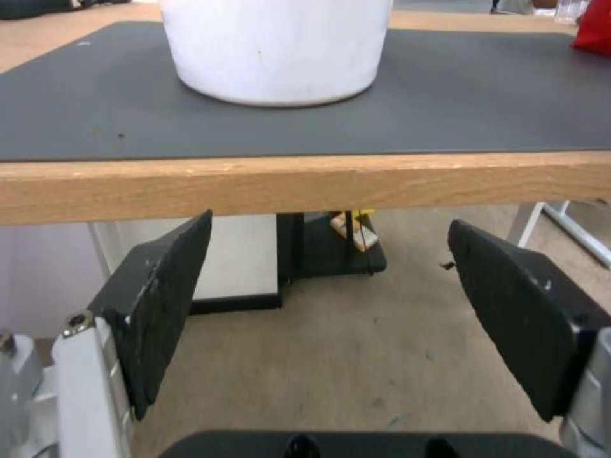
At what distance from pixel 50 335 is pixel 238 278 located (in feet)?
2.040

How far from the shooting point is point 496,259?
96 millimetres

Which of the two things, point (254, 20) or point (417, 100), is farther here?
point (417, 100)

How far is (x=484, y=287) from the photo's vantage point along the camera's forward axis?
0.332 ft

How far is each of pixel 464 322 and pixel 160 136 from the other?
117.0 cm

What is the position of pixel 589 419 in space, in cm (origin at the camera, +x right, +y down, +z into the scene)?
(6.4, 3.2, 6.9)

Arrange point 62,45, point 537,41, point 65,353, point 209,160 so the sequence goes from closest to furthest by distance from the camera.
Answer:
point 65,353 < point 209,160 < point 62,45 < point 537,41

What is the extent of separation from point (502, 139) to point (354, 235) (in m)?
1.077

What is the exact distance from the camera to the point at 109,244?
89.1 centimetres

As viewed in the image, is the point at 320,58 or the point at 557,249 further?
the point at 557,249

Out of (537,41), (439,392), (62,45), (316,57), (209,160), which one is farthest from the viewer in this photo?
(439,392)

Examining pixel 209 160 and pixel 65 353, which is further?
pixel 209 160

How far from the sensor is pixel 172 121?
0.223 meters

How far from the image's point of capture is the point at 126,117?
0.741 ft

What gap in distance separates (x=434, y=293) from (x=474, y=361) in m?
0.249

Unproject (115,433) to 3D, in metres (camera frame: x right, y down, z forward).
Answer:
(-0.037, 0.030, 0.061)

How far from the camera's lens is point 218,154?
0.193 m

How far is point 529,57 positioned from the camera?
0.418 meters

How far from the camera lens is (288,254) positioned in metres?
1.236

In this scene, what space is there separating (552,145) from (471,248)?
0.176 meters

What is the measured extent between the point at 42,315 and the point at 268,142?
44.94 inches

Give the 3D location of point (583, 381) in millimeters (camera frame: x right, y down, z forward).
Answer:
(65, 26, 72)

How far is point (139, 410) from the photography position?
0.083 meters
